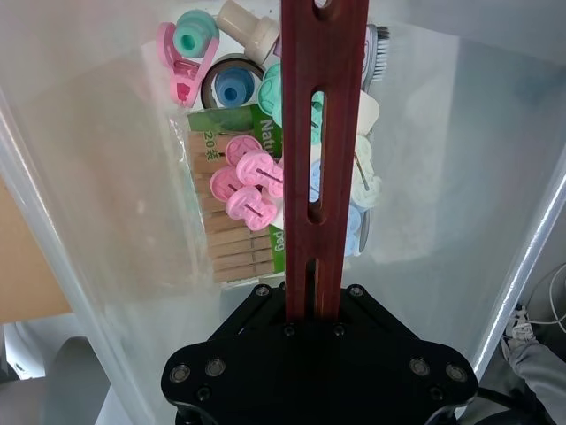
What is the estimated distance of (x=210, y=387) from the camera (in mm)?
104

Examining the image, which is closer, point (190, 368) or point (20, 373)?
point (190, 368)

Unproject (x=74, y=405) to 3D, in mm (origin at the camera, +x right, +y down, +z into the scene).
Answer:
(-255, 239, 426)

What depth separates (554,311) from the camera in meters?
1.280

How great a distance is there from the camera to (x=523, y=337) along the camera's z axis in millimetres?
1307

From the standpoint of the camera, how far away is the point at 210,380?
0.106 m

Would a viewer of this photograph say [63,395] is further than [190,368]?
Yes

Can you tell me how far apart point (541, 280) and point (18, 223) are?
1592 millimetres

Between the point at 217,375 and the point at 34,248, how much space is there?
1.303ft

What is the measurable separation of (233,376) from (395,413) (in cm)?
4.8

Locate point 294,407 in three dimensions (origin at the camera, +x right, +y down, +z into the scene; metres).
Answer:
(0.004, 0.055, 0.098)

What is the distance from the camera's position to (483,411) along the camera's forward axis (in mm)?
1478

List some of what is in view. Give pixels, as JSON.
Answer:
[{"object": "handle bar", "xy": [322, 150]}]

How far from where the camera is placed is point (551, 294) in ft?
4.214

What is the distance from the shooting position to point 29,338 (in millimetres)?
589

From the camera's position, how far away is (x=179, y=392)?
10.2 cm

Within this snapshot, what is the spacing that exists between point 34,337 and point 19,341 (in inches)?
1.11
